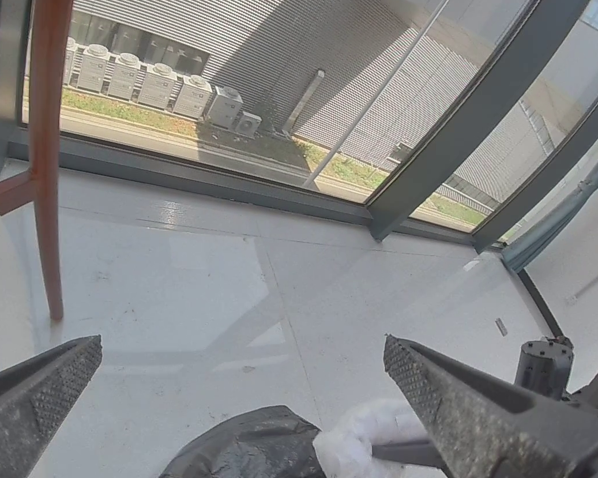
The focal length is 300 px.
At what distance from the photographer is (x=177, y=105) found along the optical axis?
0.714 m

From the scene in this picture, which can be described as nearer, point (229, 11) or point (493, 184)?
point (229, 11)

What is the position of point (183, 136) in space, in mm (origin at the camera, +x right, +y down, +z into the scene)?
(-334, -297, 798)

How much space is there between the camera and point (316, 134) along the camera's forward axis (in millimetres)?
989

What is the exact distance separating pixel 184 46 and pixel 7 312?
2.328 ft

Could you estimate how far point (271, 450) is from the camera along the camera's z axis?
35.9 cm

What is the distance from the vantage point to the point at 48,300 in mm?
379

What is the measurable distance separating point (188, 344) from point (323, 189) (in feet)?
2.697

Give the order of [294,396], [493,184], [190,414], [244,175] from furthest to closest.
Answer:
[493,184] > [244,175] > [294,396] > [190,414]

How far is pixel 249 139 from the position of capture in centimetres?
90.3

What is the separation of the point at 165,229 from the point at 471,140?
45.13 inches

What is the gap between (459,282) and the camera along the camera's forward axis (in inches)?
69.88

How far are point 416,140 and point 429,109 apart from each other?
14.8 centimetres

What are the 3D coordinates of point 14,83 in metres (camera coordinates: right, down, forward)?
(-0.617, -0.334, 0.413)

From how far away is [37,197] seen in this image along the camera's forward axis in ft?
0.679

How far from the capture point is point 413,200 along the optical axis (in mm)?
1278

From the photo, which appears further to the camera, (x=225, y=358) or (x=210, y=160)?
(x=210, y=160)

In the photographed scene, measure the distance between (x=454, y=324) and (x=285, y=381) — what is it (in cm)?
105.6

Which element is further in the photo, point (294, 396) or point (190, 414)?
point (294, 396)

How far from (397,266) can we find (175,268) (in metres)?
1.045

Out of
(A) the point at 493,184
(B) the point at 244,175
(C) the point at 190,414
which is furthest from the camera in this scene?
(A) the point at 493,184

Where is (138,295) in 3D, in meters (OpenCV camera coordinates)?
(-0.362, 0.140, 0.627)

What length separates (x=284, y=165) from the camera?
1.046 meters
